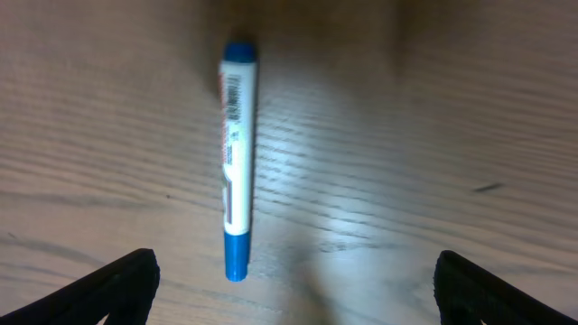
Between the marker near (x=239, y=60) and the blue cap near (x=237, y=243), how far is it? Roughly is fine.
10 cm

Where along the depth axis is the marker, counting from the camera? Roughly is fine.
13 cm

